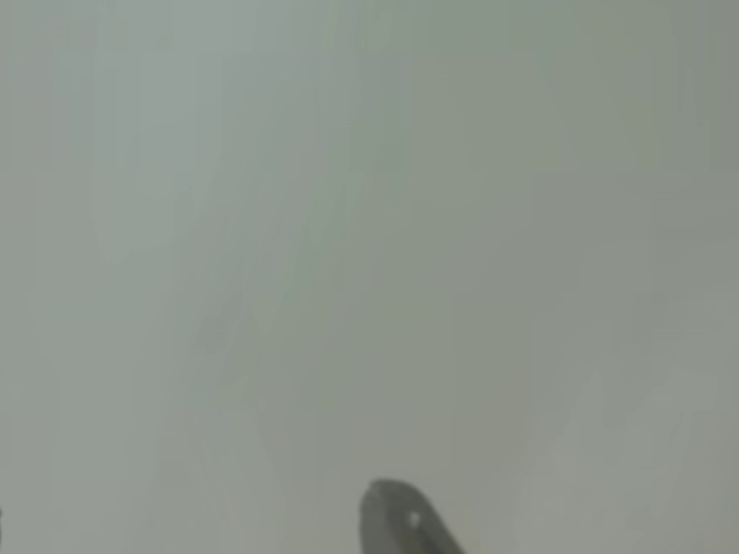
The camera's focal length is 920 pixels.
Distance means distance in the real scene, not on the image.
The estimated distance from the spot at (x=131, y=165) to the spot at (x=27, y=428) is 0.10m.
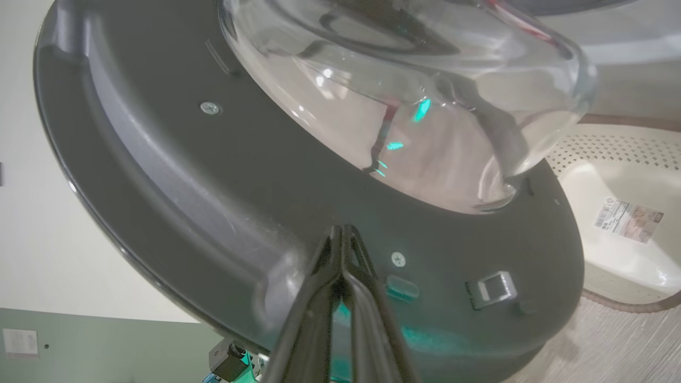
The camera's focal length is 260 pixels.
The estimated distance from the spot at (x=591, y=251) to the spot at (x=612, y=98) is 0.27m.
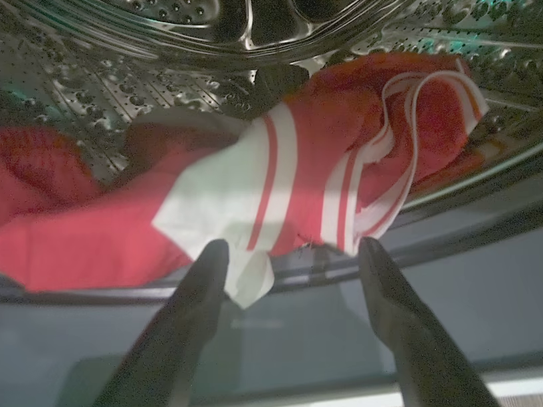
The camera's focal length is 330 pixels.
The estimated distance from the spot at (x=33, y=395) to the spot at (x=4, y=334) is 0.03m.
